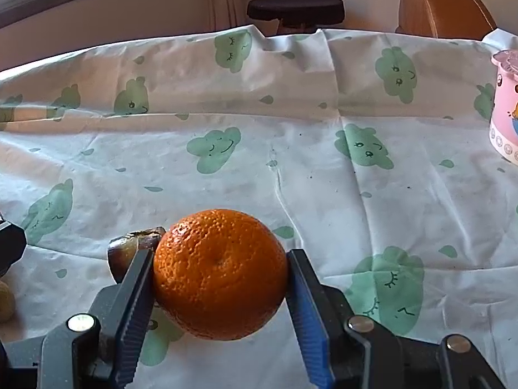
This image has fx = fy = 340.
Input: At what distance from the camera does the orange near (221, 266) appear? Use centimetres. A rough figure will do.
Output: 10
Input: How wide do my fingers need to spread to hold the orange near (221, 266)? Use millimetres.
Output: 44
